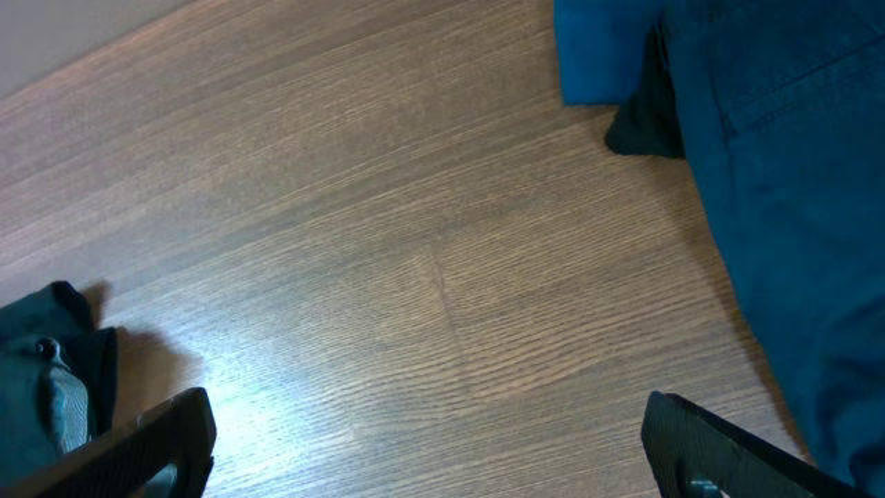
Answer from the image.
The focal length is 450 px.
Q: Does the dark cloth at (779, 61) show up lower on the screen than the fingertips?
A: No.
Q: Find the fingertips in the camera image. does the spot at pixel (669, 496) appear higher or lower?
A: The spot at pixel (669, 496) is lower in the camera image.
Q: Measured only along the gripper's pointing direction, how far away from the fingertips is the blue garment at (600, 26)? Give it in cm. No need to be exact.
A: It's 24 centimetres.
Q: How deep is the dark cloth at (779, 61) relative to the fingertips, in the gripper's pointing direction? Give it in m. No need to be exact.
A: About 0.17 metres along the axis.
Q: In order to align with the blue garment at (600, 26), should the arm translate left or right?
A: Confirmed: right.
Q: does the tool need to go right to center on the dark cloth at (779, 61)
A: yes
